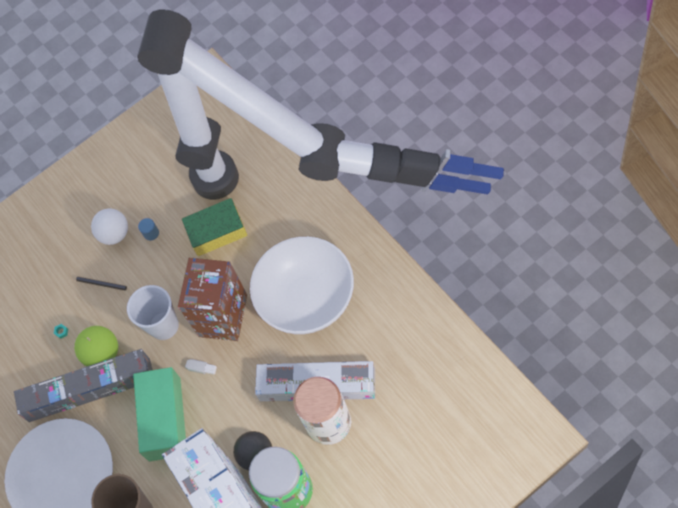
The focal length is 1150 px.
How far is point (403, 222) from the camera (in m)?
2.813
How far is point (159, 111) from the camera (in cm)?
192.6
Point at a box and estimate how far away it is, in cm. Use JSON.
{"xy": [213, 299], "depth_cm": 162.8}
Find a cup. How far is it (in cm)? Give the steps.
Location: (153, 311)
Opposite edges: (135, 292), (175, 332)
Apparent span = sqrt((175 - 135)^2 + (332 - 292)^2) = 57 px
Actual span ≈ 8.7 cm
Distance = focal length * actual span / apparent span = 1150 * 8.7 / 57 = 175.5 cm
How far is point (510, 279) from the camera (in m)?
2.716
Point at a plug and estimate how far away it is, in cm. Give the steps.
Location: (200, 367)
Opposite edges: (186, 364), (215, 370)
Apparent span = sqrt((215 - 186)^2 + (370 - 364)^2) = 30 px
Actual span ≈ 4.5 cm
Distance = focal length * actual span / apparent span = 1150 * 4.5 / 30 = 172.5 cm
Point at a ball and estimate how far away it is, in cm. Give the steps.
Location: (249, 447)
Opposite edges: (236, 461), (263, 433)
Apparent span = sqrt((263 - 236)^2 + (461 - 433)^2) = 39 px
Actual span ≈ 5.4 cm
Distance = focal length * actual span / apparent span = 1150 * 5.4 / 39 = 159.2 cm
